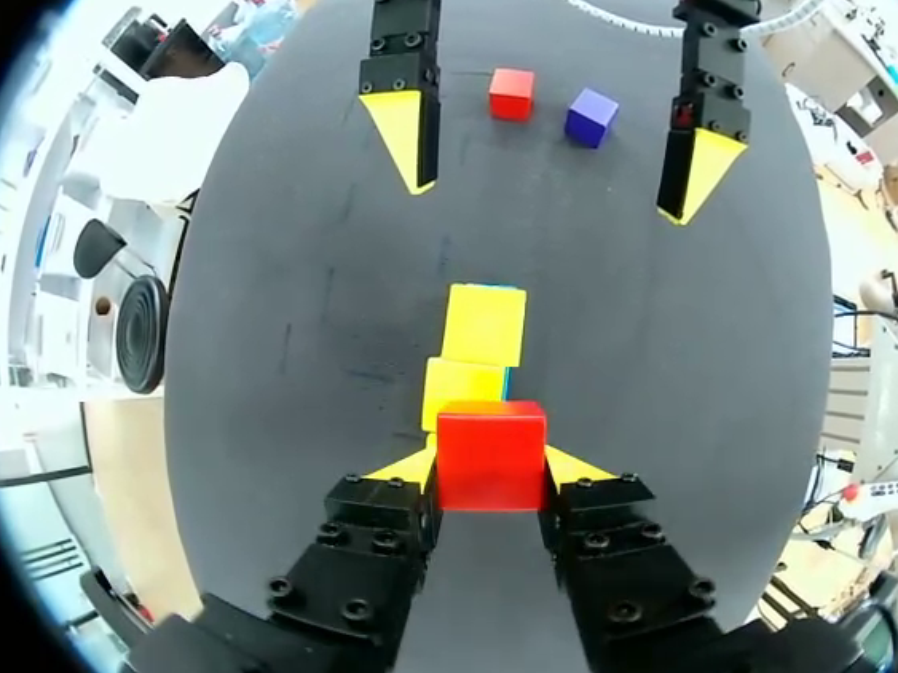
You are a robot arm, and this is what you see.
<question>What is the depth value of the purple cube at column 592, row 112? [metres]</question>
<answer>roughly 0.201 meters</answer>
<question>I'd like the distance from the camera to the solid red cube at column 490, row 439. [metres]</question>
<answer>roughly 0.094 meters</answer>
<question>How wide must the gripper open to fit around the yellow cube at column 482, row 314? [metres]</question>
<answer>roughly 0.031 meters</answer>
